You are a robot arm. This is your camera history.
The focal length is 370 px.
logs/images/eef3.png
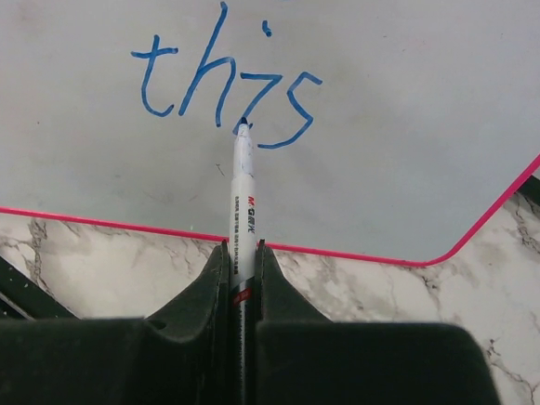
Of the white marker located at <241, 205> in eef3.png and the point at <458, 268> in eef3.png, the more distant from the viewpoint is the point at <458, 268> in eef3.png.
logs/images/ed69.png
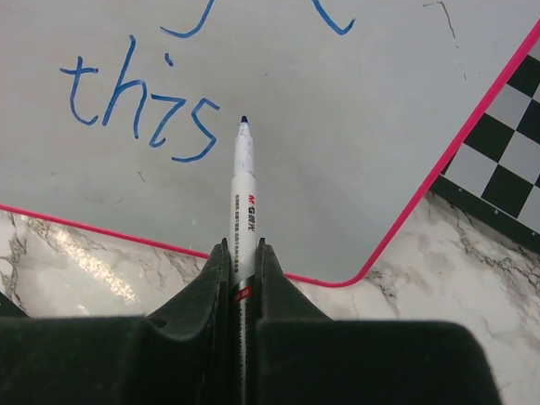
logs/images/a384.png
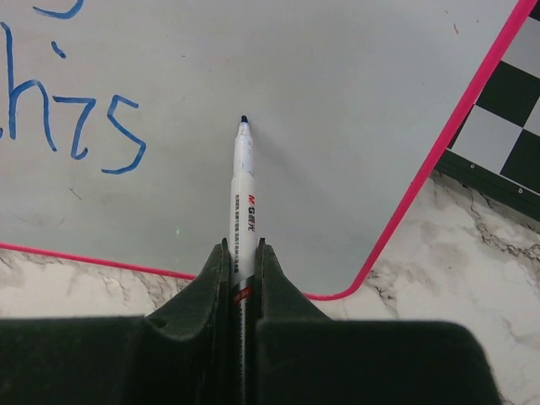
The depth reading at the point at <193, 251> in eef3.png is 292 mm.
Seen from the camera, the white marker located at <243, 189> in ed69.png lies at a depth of 141 mm.
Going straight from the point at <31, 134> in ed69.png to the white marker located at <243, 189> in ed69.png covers 175 mm.
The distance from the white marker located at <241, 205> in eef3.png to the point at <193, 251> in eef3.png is 169 mm.
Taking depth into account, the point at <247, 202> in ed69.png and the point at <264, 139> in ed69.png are 97 mm apart.
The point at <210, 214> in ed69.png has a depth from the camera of 268 mm.
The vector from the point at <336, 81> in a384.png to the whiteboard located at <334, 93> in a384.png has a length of 6 mm.
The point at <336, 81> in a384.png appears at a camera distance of 166 mm.
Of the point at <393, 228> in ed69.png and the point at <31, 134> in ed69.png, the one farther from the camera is the point at <393, 228> in ed69.png.
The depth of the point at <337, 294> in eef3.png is 294 mm.
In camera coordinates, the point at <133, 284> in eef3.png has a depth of 293 mm.
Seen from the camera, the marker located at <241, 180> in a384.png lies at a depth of 142 mm.
